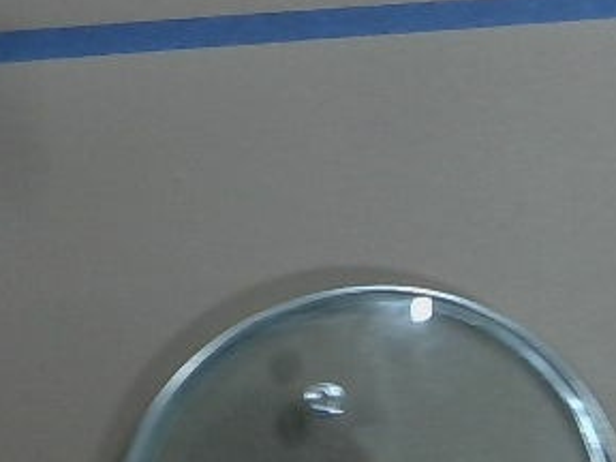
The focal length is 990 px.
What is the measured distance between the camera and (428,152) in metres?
0.332

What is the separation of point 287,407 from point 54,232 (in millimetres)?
95

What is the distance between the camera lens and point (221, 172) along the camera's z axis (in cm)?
32.3

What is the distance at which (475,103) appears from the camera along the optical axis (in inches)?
13.09

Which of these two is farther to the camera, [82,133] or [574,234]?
[574,234]

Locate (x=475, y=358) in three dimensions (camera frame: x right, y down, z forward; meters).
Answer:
(0.057, 0.043, 0.339)

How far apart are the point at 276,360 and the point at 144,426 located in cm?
4.7

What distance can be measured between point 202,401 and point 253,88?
103 millimetres

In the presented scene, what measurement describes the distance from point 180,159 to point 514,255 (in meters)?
0.117

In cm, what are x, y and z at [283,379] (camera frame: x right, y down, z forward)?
(-0.8, 4.9, 33.1)

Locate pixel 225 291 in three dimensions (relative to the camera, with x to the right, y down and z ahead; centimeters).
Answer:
(-2.7, 2.0, 32.7)

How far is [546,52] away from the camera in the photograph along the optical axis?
1.096 feet

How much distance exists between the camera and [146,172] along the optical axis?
0.320 metres

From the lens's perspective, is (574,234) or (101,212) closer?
(101,212)

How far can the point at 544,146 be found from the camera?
337 mm

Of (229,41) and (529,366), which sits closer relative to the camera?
(229,41)

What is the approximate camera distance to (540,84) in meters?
0.335

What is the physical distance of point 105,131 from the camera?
31.8 centimetres

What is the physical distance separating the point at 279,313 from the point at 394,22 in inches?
4.07

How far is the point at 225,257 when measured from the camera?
0.326 meters

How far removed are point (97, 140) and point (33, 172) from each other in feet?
0.073
